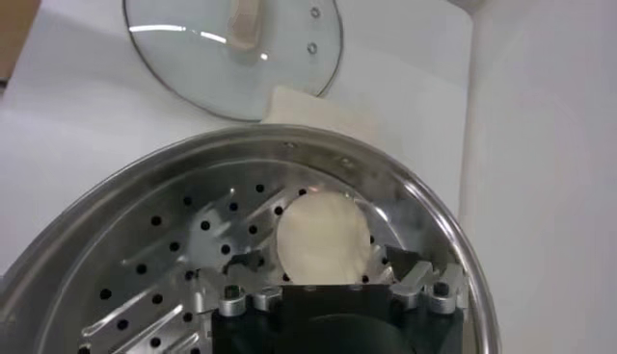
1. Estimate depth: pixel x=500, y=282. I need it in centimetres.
42.2
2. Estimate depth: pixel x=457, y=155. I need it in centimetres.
50.5
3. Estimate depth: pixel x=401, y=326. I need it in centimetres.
13.7
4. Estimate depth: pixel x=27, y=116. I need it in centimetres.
32.8
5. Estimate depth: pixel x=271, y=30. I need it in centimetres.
43.2
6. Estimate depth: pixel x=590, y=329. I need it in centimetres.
32.5
